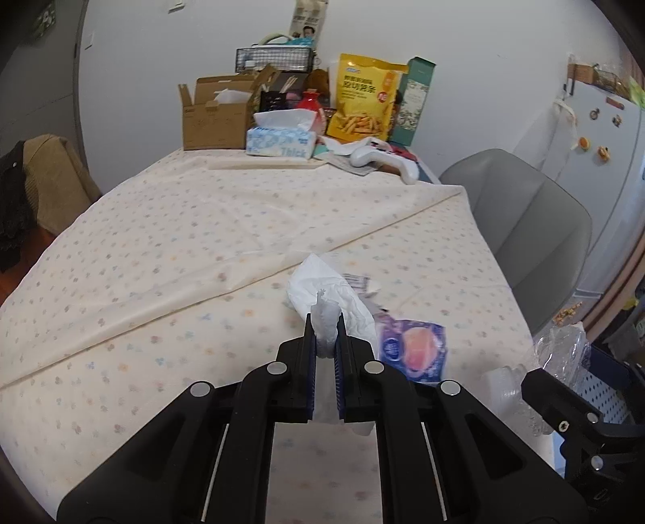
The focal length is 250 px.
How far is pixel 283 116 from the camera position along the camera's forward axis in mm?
454

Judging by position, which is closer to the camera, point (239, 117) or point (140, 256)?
point (140, 256)

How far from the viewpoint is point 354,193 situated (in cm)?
36.9

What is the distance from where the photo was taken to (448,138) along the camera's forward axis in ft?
2.775

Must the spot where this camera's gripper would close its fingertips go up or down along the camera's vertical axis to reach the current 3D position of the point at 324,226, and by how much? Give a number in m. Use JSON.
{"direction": "up", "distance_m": 0.075}

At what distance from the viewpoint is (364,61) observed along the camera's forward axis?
56.0 centimetres

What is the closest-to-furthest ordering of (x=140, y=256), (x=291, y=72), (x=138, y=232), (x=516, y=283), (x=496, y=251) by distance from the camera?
(x=140, y=256)
(x=138, y=232)
(x=516, y=283)
(x=496, y=251)
(x=291, y=72)

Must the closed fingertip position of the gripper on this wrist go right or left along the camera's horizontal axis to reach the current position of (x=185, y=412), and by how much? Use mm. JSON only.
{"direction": "left", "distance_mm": 40}

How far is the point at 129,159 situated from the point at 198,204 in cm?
115.9

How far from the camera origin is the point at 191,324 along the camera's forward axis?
187mm

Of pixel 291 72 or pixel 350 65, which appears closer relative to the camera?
pixel 350 65

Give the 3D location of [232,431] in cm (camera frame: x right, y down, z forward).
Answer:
(-2.3, 4.5, 4.9)

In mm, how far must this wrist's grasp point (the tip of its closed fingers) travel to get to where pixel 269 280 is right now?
121

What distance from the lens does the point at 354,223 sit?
1.049 feet

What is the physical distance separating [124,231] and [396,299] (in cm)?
35.3

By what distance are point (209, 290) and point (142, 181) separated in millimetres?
321

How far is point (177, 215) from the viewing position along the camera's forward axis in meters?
0.298

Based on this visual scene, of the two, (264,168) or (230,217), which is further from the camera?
(264,168)

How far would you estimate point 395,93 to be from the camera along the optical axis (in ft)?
2.050

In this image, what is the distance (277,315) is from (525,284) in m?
0.581

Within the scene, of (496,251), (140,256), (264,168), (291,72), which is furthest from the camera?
(291,72)

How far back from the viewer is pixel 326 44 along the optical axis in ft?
2.184

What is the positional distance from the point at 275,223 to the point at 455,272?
0.806ft

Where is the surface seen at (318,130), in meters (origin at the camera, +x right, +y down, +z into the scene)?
(-0.009, -0.328, 0.579)

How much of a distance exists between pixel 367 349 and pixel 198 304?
0.171m

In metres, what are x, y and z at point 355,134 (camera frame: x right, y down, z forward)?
(0.101, -0.379, 0.689)

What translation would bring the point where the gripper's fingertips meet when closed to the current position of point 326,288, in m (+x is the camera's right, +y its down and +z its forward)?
(0.003, -0.015, 0.032)
